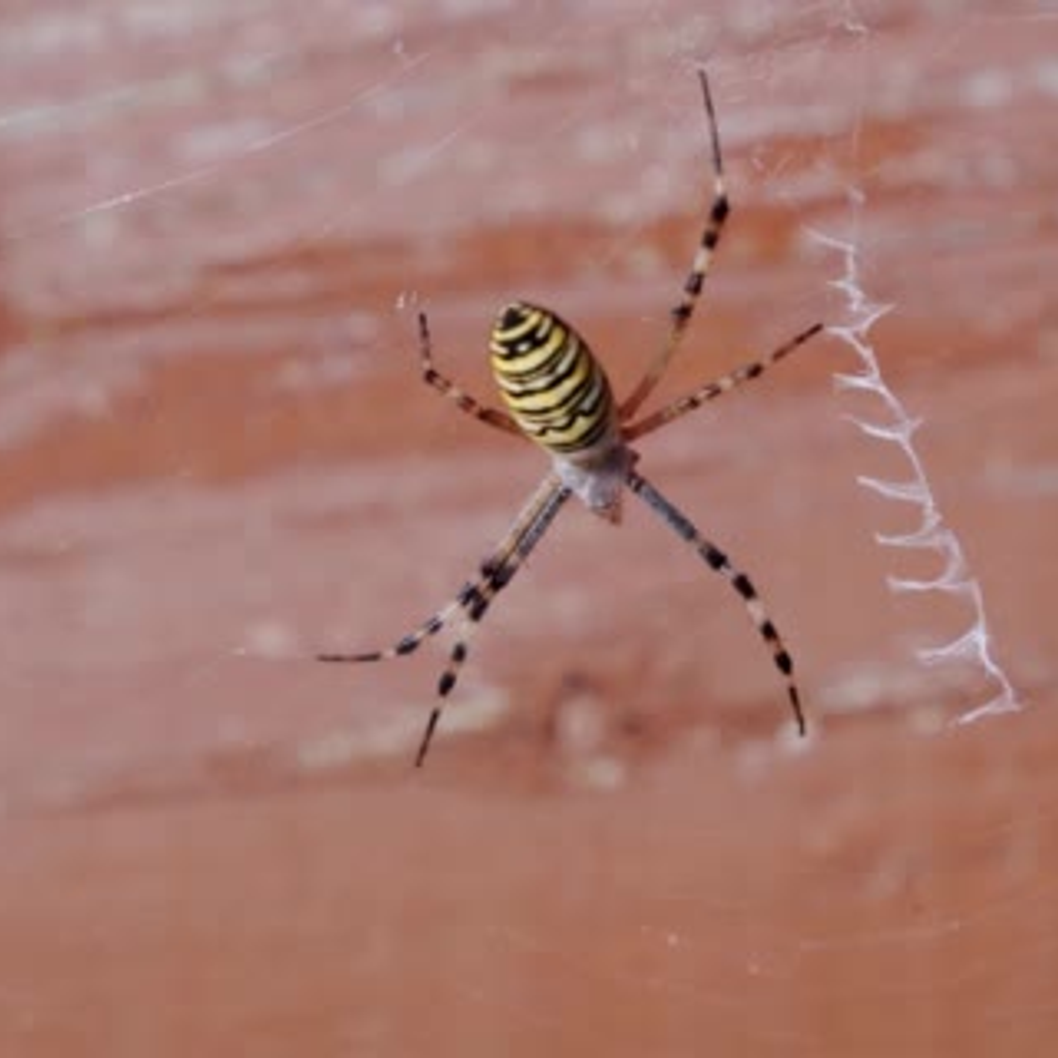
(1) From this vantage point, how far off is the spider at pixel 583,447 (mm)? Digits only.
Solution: 169
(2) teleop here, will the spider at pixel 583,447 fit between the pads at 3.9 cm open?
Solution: Yes.
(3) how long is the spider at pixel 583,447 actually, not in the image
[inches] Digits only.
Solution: 1.8
